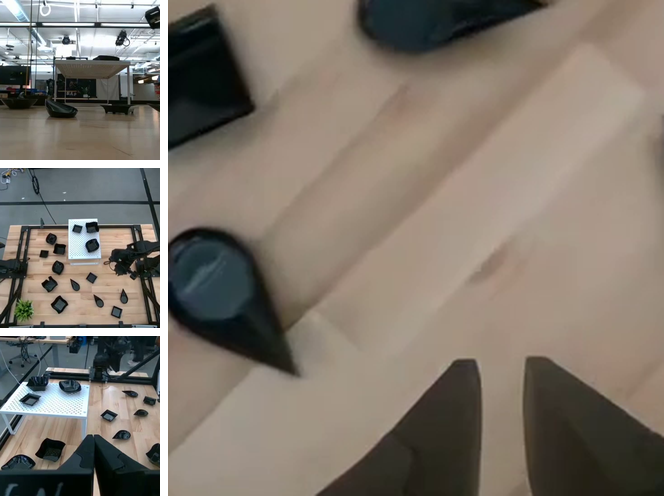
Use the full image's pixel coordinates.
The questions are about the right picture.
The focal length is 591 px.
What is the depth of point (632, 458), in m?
0.068
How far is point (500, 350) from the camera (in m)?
0.275
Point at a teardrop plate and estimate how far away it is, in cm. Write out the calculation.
Pixel: (217, 297)
Edges: (182, 325), (266, 292)
Span in pixels = √((266 - 182)² + (325 - 292)²) = 90 px
True span ≈ 4.2 cm
Depth = focal length · true span / span in pixels = 591 · 4.2 / 90 = 27.6 cm
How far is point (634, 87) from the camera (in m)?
0.282
